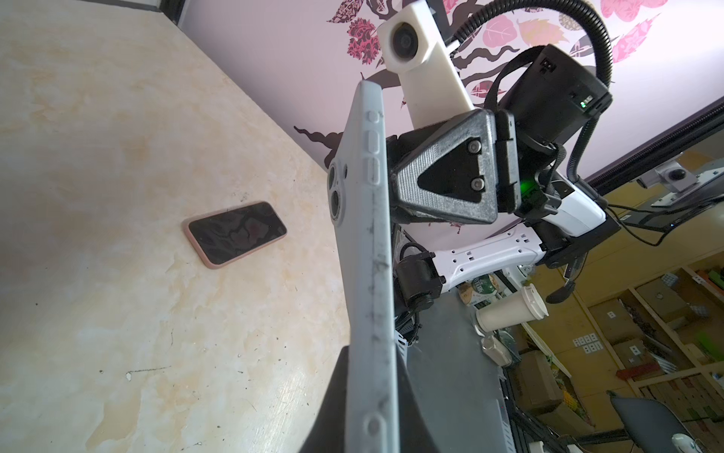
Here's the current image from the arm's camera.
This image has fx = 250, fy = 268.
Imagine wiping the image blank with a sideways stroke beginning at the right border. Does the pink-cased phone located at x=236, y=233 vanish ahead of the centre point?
no

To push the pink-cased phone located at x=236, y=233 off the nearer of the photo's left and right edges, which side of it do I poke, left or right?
right

